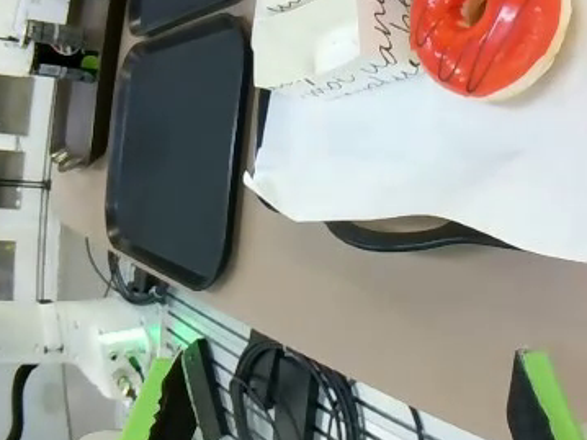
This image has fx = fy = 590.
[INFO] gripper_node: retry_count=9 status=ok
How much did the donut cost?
I can't tell the donut's price from the photo.
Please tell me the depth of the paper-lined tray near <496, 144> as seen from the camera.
295 millimetres
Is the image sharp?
No, it looks somewhat soft and low in resolution.
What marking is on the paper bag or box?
Black cursive-style writing
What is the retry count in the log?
9 retries
